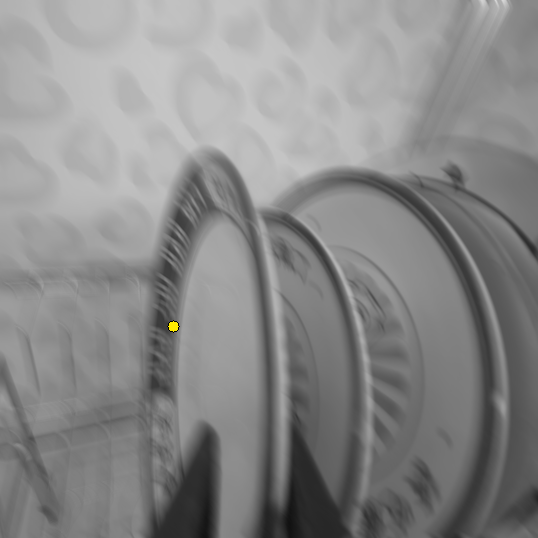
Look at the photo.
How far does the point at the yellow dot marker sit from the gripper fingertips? About 0.130 meters from the point at the yellow dot marker.
